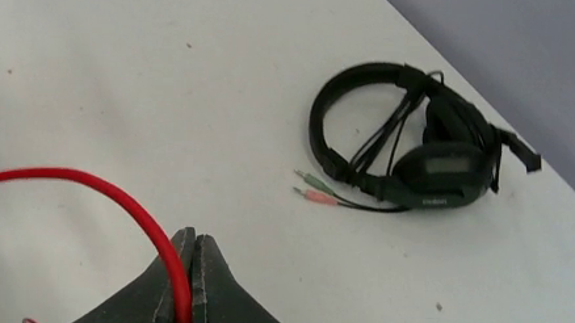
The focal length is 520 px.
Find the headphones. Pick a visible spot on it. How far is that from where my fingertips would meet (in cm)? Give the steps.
Where the fingertips would meet: at (193, 247), depth ≈ 14.9 cm
Headphones: at (447, 172), depth ≈ 47.0 cm
Forward = object depth − fingertip depth = 47.0 − 14.9 = 32.1 cm
Right of the fingertips ≈ 21.9 cm
Down from the fingertips ≈ -3.3 cm
Total distance = √(forward² + right² + down²) = √(32.1² + 21.9² + (-3.3)²) = 39.0 cm
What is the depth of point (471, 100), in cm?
60.3
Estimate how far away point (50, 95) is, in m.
0.588
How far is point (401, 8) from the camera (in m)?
0.691
